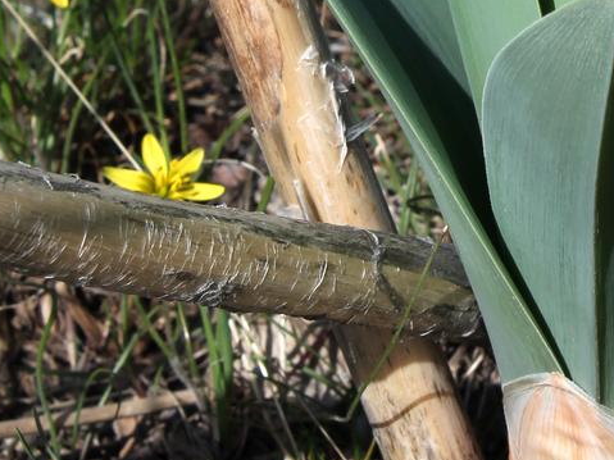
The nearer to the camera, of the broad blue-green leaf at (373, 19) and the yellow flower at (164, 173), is the broad blue-green leaf.
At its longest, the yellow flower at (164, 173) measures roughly 3.3 centimetres.
